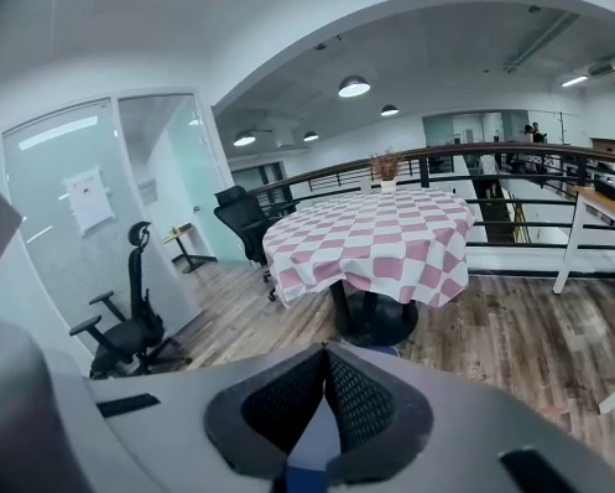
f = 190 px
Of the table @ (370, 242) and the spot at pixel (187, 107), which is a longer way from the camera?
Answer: The spot at pixel (187, 107).
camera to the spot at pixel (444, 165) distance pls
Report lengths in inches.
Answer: 181.9 in.
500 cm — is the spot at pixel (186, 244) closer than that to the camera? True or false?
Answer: True.
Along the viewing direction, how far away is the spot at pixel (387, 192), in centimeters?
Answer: 104.5 cm.
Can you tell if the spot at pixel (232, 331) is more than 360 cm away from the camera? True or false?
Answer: False.
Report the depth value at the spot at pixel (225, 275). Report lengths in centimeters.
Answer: 259.4 cm.
